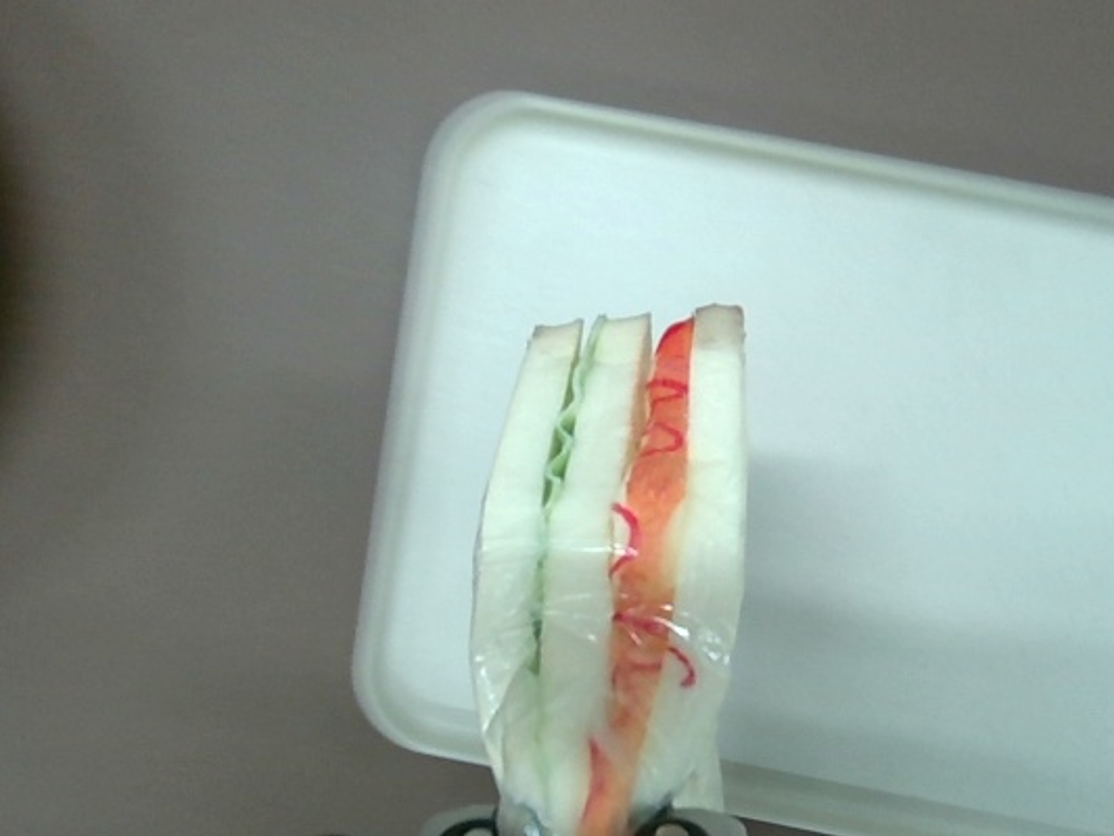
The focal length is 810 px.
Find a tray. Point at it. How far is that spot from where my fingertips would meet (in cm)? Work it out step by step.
Where the fingertips would meet: pixel (599, 772), depth ≈ 16.3 cm
Tray: pixel (1033, 615), depth ≈ 33.4 cm
Ahead = object depth - fingertip depth = 33.4 - 16.3 = 17.1 cm
Right of the fingertips ≈ 16.7 cm
Down from the fingertips ≈ -1.0 cm
Straight-line distance = sqrt(ahead^2 + right^2 + down^2) = sqrt(17.1^2 + 16.7^2 + (-1.0)^2) = 23.9 cm
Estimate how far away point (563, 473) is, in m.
0.144
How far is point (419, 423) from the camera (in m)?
0.335
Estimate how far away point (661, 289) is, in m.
0.326
